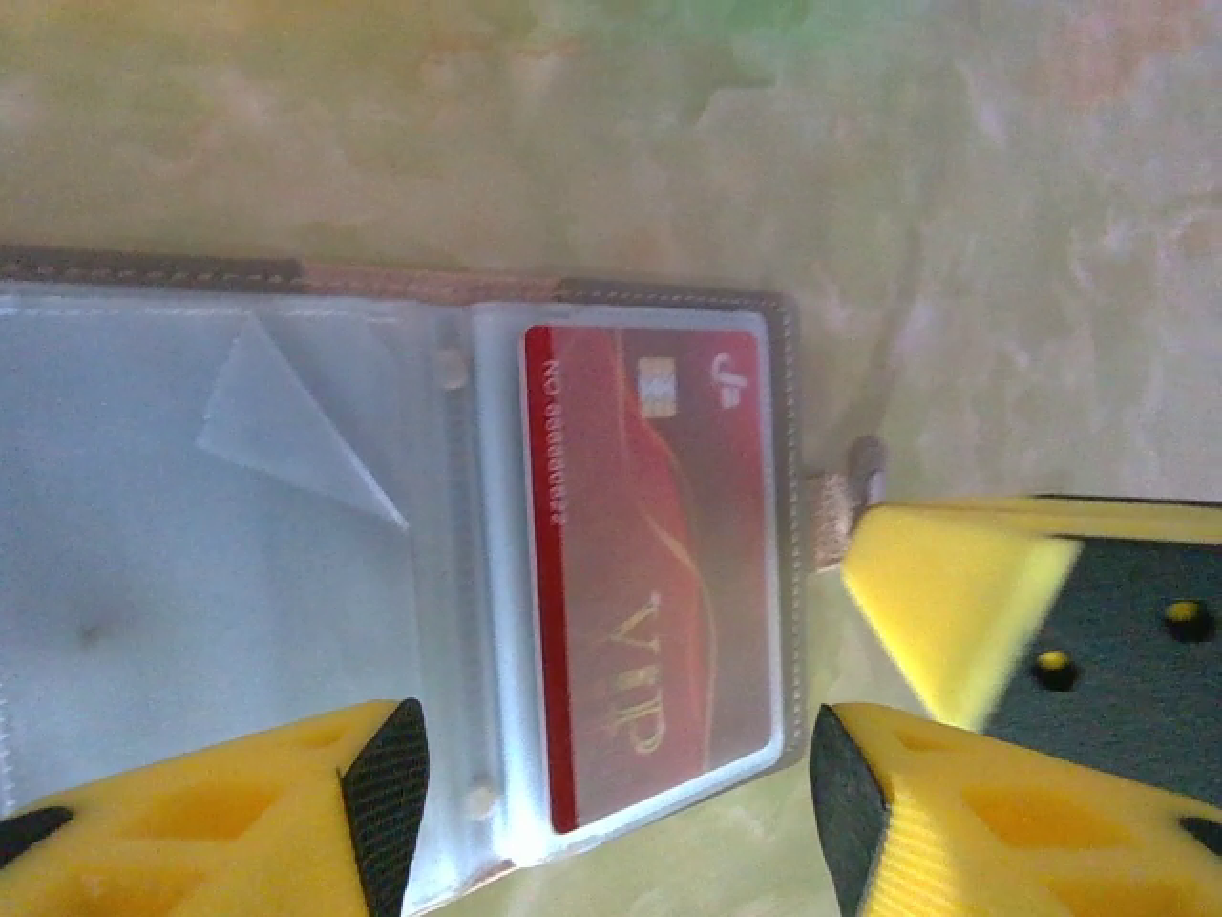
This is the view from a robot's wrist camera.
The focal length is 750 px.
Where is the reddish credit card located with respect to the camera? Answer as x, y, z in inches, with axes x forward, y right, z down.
(5.3, 0.2, -0.3)
